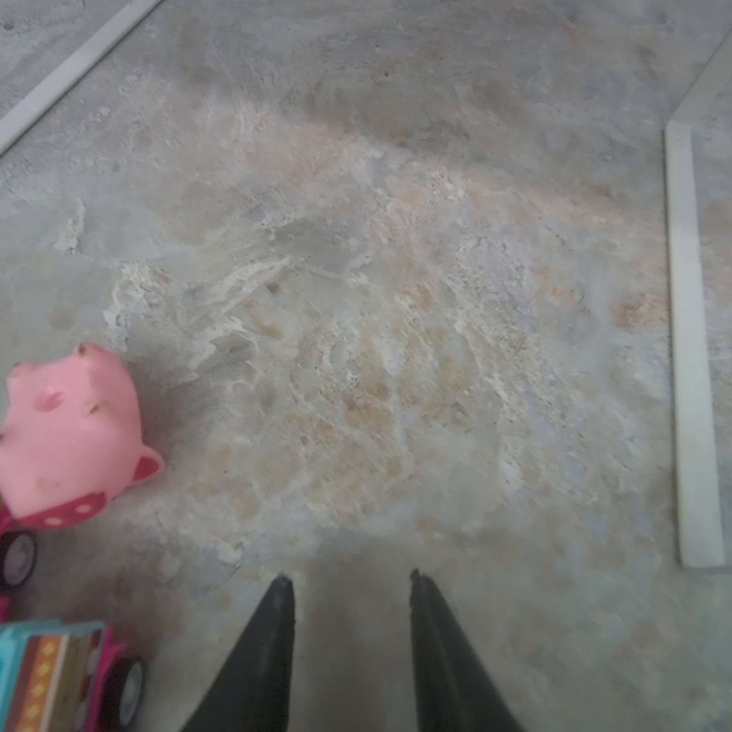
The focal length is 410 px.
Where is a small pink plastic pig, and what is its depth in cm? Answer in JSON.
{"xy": [68, 453], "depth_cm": 9.2}
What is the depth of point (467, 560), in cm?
11.7
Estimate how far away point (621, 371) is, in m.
0.146
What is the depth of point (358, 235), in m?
0.165
